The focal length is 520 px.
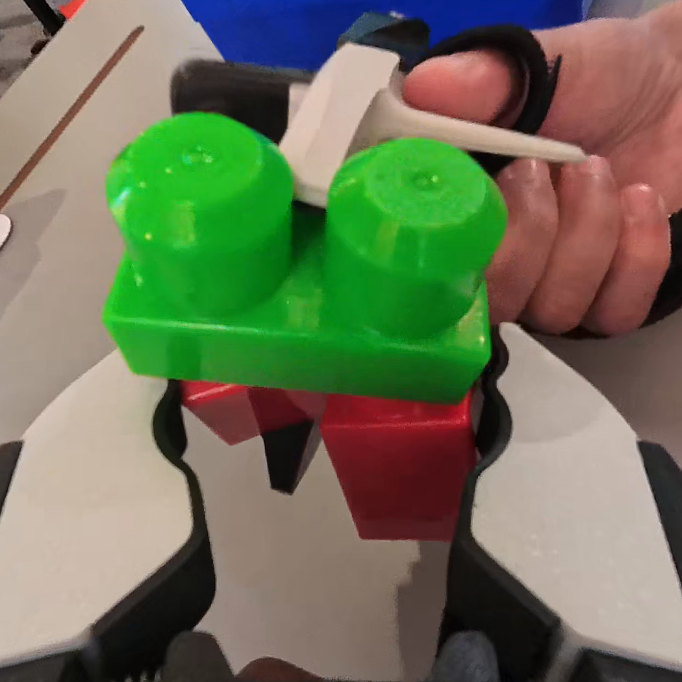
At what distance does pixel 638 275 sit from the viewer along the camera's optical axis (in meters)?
0.164

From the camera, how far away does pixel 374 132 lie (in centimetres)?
10.6

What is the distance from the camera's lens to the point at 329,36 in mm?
379

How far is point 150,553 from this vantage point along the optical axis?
0.223 feet

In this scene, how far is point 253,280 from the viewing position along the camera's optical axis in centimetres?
7.0

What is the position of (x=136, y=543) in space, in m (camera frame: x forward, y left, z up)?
(0.069, 0.028, -0.027)

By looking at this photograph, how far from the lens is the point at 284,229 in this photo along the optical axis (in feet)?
0.223

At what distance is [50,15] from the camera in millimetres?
2556

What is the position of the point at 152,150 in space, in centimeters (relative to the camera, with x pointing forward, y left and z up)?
(6.4, 2.3, 2.3)

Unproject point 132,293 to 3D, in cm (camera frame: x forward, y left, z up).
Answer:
(7.7, 3.0, 0.7)

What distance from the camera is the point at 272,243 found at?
0.067m

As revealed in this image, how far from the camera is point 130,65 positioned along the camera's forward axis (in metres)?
0.552

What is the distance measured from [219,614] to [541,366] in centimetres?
18.9

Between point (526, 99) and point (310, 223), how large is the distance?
89 millimetres
